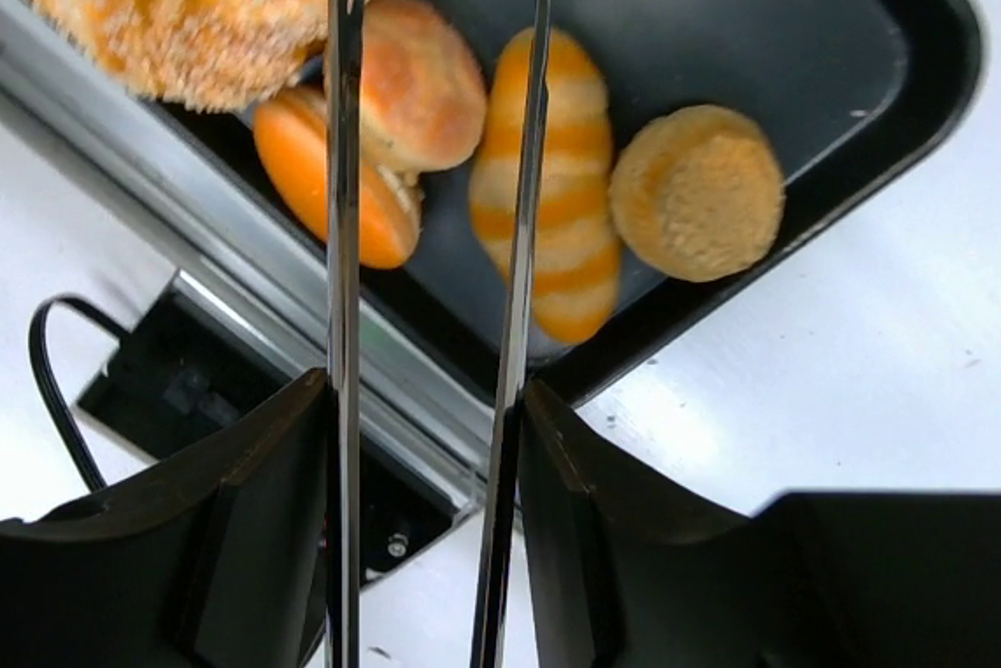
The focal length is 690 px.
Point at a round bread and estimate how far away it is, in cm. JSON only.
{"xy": [698, 184], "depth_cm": 24.9}
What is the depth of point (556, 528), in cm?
8.9
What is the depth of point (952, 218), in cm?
28.2
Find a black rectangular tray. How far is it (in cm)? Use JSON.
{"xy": [791, 4], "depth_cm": 25.3}
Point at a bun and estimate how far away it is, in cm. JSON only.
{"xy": [421, 76], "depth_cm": 24.0}
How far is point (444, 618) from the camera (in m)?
0.434
